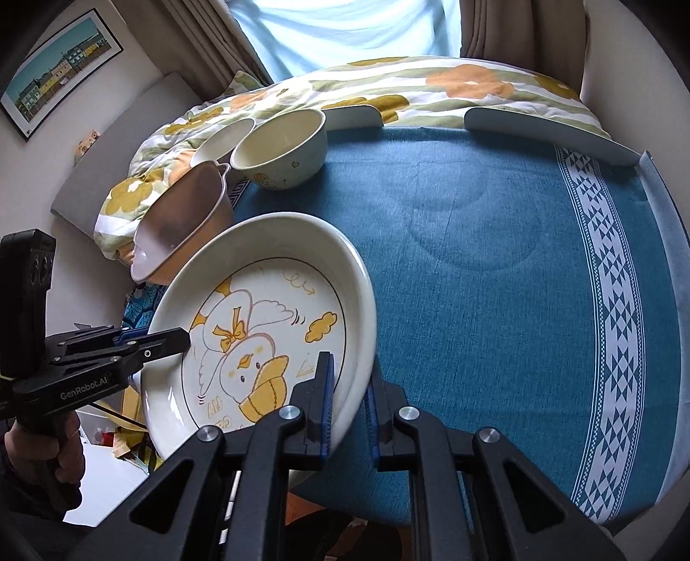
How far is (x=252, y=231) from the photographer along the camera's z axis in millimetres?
166

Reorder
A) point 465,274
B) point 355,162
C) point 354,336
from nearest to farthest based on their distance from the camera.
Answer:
point 354,336
point 465,274
point 355,162

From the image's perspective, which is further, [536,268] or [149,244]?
[149,244]

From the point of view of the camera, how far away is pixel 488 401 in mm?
143

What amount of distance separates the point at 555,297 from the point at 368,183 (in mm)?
202

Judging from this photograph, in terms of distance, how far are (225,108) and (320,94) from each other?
54.0cm

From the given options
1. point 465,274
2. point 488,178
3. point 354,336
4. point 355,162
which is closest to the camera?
point 354,336

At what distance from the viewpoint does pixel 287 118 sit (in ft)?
0.87

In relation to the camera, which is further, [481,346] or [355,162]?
[355,162]

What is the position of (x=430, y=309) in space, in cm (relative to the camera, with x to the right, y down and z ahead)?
(6.0, 1.0, 18.2)

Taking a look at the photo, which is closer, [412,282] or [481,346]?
[481,346]

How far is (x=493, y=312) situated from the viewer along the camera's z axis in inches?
6.56

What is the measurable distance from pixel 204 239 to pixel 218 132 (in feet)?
0.76

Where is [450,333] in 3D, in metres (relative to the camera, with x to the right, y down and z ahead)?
(0.071, 0.026, 0.170)

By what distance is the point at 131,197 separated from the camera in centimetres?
70.0

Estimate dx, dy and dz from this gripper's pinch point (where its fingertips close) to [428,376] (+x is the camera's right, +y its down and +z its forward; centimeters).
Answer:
(5.3, 1.7, 3.3)

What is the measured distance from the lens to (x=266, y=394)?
134mm

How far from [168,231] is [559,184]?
474 mm

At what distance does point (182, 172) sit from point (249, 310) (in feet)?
3.09

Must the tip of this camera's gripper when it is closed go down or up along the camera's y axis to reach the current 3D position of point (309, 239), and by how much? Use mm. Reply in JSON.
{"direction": "up", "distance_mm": 68}

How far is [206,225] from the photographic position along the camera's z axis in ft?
0.68

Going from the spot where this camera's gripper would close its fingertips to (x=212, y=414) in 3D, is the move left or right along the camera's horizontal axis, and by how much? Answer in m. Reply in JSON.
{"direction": "left", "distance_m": 0.085}

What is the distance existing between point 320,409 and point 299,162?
22.8cm

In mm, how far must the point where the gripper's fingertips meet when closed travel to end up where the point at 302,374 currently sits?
23

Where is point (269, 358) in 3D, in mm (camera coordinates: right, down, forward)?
(-43, 36, 142)

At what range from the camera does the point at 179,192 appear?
0.28m

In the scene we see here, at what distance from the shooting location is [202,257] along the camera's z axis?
175 mm
